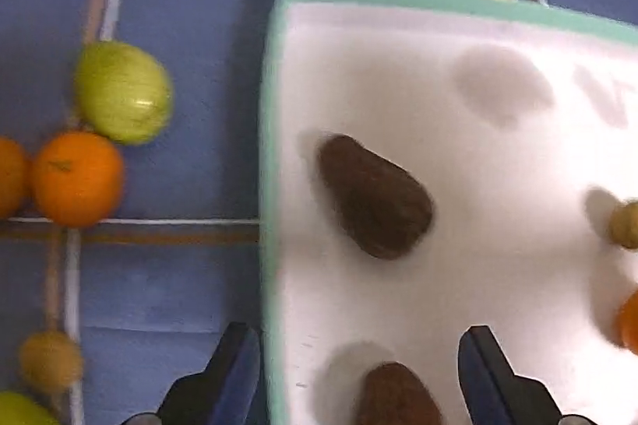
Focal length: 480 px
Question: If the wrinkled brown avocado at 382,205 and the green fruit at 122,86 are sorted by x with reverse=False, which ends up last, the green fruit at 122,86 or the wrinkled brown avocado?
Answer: The wrinkled brown avocado.

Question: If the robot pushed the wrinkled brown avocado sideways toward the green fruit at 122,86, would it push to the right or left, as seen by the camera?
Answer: Left.

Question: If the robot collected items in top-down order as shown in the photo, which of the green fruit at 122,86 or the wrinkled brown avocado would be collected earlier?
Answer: The green fruit.

